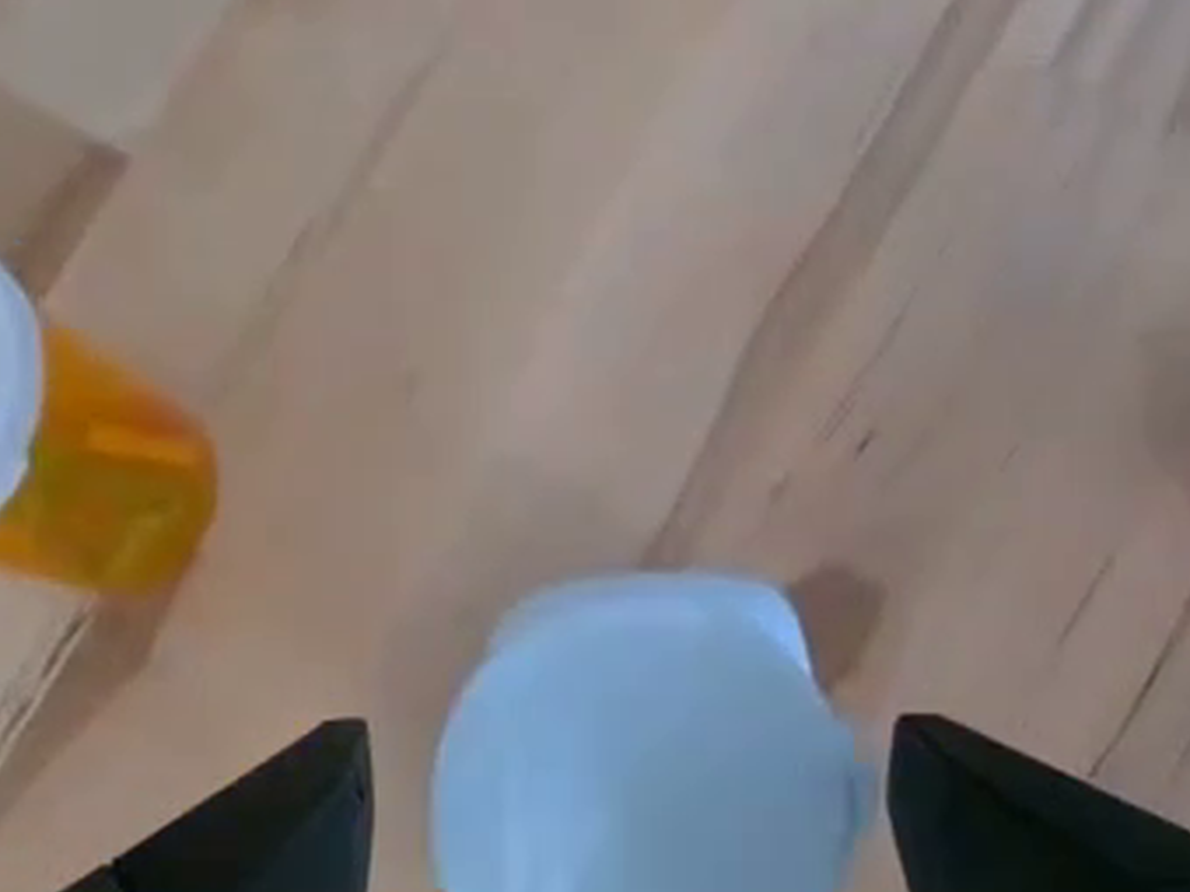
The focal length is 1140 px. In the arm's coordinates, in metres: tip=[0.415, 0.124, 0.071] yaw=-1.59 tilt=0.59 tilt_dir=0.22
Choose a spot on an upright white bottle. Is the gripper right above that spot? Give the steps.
Upright white bottle: at (649, 788)
Where the gripper would land: (650, 757)
Gap right in the image: about 0.000 m
Gap up in the image: about -0.004 m
Image right, in the arm's axes = (cos(yaw), sin(yaw)) = (cos(-1.59), sin(-1.59)) = (-0.019, -1.000)
Image up, in the arm's axes = (-sin(yaw), cos(yaw)) = (1.000, -0.019)
Move = gap right * image right + gap up * image up = 0.000 * (-0.019, -1.000) + (-0.004) * (1.000, -0.019) = (-0.004, 0.000) m
Target = tip + move = (0.415, 0.124) + (-0.004, 0.000) = (0.411, 0.124) m
Length of the move = sqrt((-0.004)^2 + 0.000^2) = 0.004 m
Lined up (within 0.02 m)? 0.004 < 0.02, so yes
